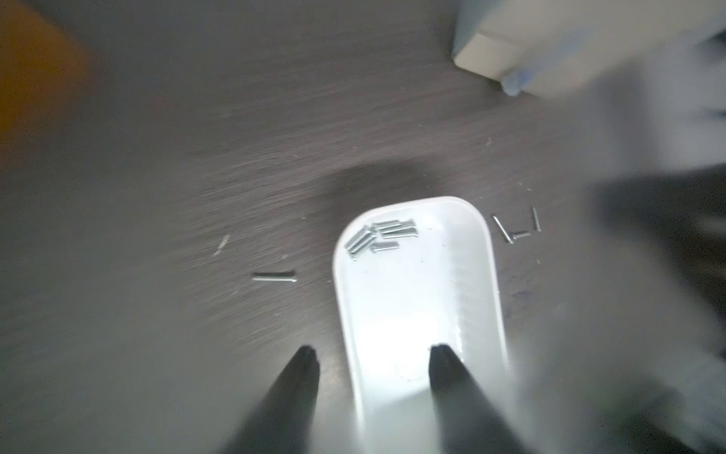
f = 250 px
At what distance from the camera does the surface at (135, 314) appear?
It's about 23.1 centimeters away.
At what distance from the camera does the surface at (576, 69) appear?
It's about 29.9 centimeters away.
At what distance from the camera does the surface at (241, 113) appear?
It's about 25.8 centimeters away.
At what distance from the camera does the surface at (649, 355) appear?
It's about 40.8 centimeters away.
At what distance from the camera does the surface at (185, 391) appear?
It's about 24.0 centimeters away.
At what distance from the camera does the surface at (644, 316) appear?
It's about 40.7 centimeters away.
